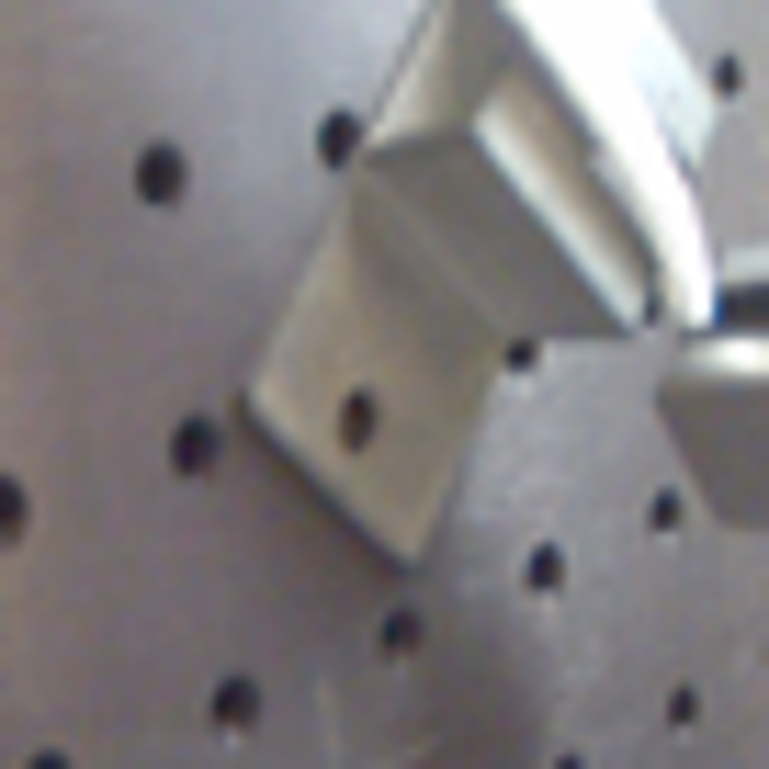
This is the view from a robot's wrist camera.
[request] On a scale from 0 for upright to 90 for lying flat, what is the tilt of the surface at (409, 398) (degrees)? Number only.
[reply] 88
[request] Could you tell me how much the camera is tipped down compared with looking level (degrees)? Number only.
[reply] 59
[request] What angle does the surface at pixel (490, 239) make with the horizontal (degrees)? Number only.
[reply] 90
